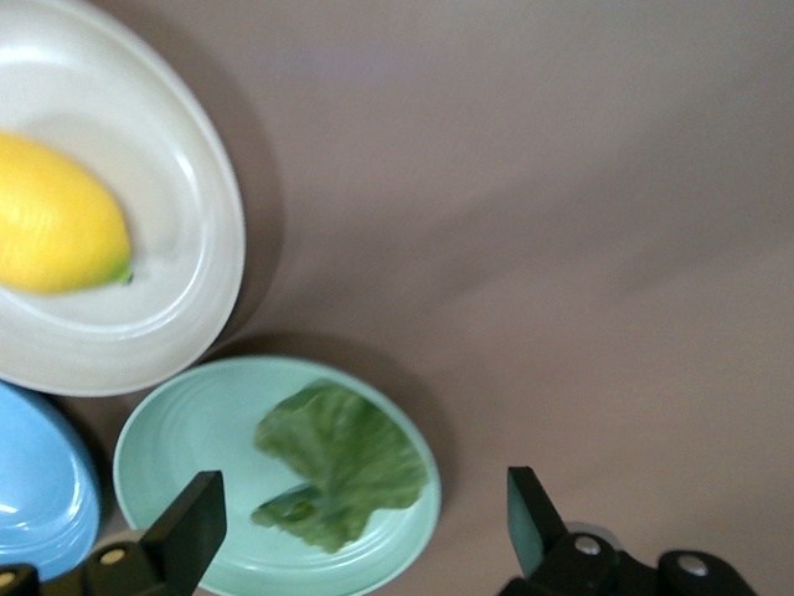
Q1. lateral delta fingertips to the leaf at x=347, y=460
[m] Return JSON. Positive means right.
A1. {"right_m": -0.019}

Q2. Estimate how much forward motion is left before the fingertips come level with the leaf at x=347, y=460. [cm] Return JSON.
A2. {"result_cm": 12.0}

